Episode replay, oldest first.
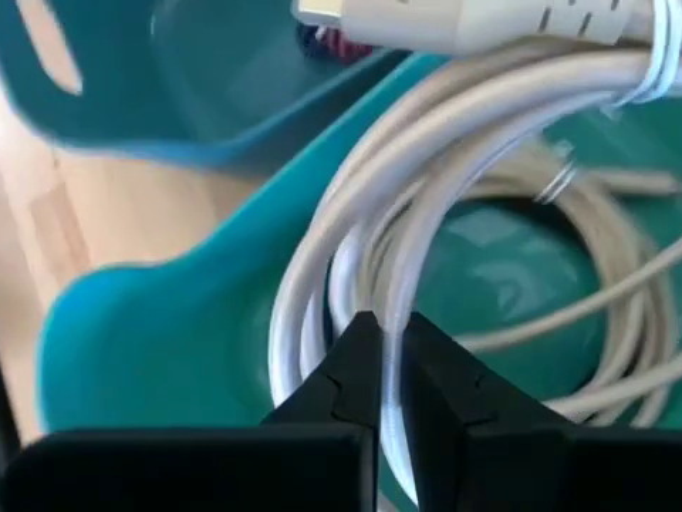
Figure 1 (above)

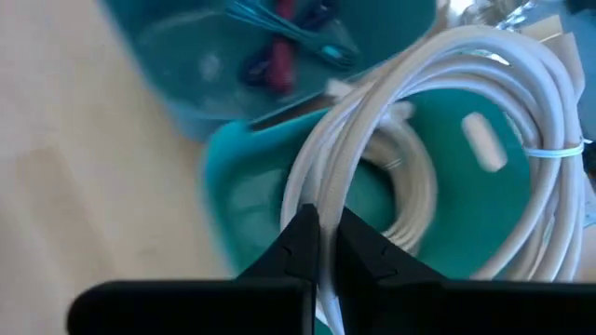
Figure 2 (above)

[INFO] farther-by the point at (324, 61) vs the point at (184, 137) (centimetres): 6.6
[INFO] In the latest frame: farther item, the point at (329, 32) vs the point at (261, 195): point at (329, 32)
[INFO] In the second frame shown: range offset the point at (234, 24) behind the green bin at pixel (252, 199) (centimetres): 4.7
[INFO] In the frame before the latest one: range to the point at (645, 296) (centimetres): 19.2
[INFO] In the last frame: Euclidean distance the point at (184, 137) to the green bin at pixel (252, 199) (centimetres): 9.2
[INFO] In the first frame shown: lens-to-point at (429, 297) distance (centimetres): 22.5
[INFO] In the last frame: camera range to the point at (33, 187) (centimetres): 25.4
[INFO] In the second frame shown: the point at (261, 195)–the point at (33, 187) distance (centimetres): 19.4
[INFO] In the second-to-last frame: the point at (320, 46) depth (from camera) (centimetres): 26.3
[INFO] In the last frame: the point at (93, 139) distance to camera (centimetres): 27.7
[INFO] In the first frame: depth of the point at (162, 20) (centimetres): 29.6
